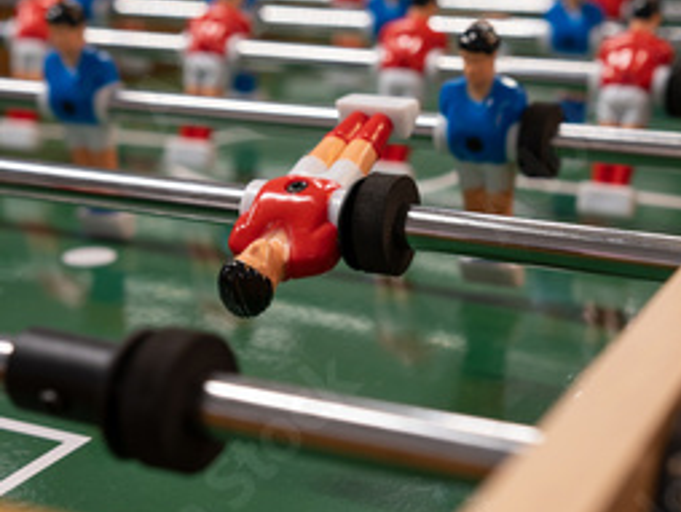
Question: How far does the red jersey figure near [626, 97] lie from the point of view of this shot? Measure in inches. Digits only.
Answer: 34.6

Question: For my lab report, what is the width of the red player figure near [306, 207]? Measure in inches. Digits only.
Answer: 1.2

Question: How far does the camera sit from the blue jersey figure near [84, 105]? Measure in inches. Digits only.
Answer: 34.3

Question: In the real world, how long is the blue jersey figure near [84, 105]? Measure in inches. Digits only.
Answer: 4.3

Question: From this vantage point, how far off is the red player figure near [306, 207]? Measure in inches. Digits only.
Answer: 26.8

